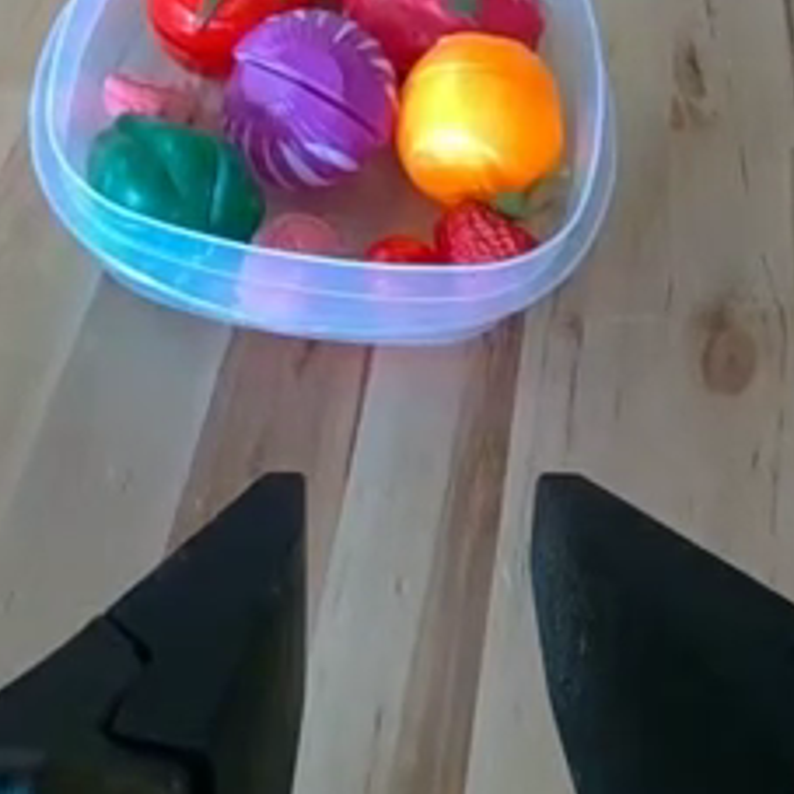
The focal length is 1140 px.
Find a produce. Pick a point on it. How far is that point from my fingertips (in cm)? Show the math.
Where the fingertips would meet: at (442, 533), depth ≈ 11.0 cm
Produce: at (348, 96), depth ≈ 33.0 cm
Ahead = object depth − fingertip depth = 33.0 − 11.0 = 22.0 cm
Right of the fingertips ≈ -0.7 cm
Down from the fingertips ≈ -8.9 cm
Total distance = √(ahead² + right² + down²) = √(22.0² + (-0.7)² + (-8.9)²) = 23.7 cm
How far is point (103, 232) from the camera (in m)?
0.310
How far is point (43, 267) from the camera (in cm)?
33.8
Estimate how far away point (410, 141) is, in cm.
33.7
